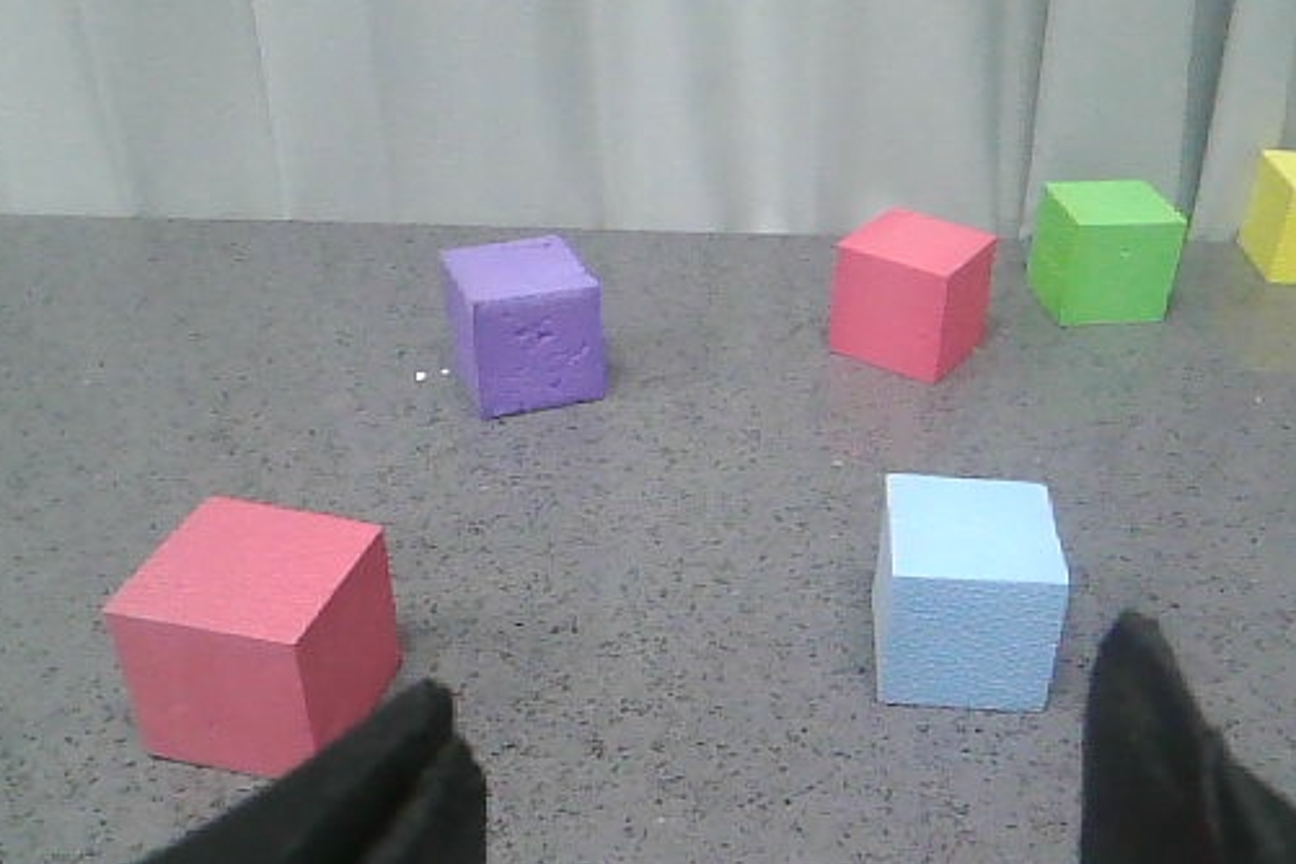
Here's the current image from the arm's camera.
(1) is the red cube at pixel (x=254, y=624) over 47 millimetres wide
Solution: Yes.
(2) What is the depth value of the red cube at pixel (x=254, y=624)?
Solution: About 372 millimetres.
